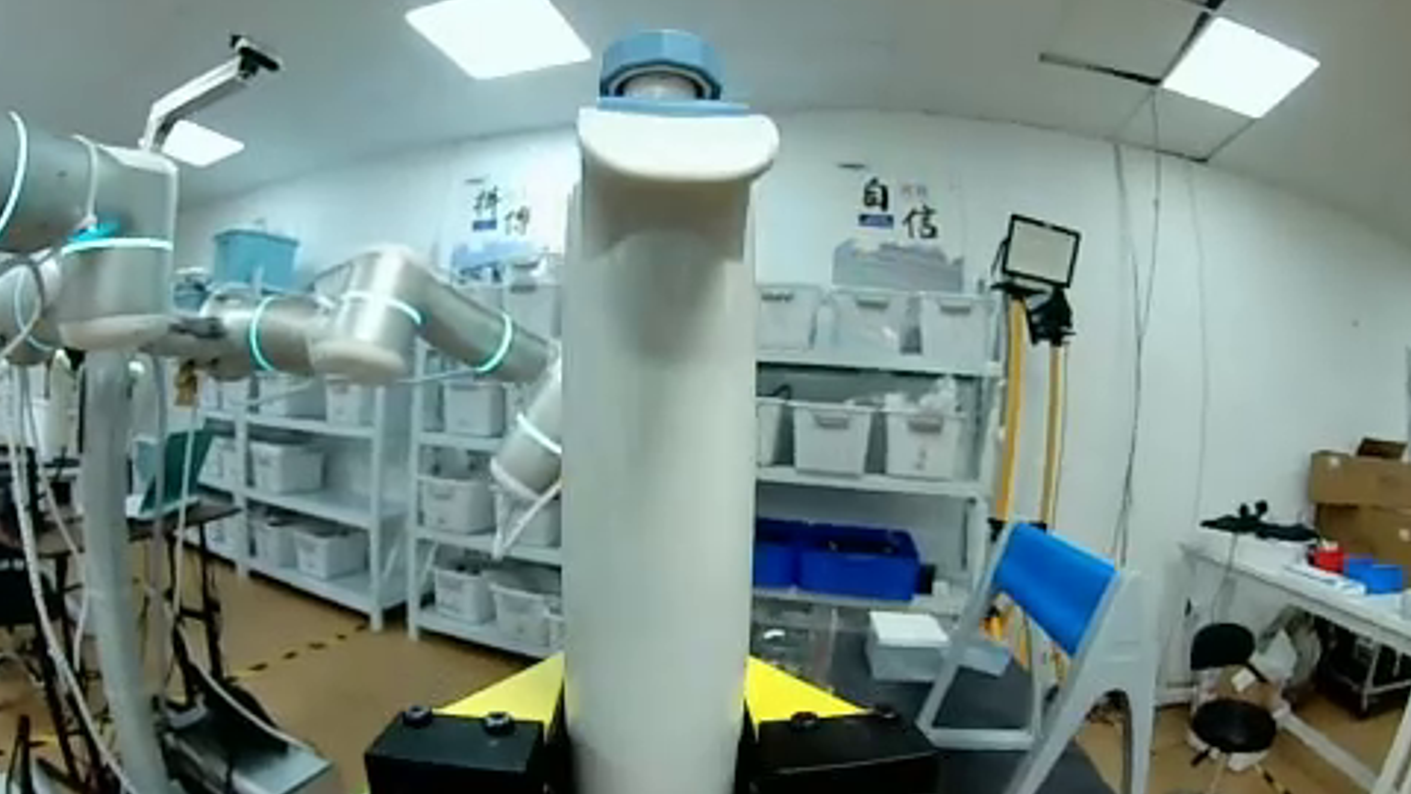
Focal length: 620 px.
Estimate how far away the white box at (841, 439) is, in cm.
213.2
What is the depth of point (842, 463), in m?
2.036
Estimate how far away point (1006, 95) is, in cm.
213.0
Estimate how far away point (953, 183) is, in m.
2.444
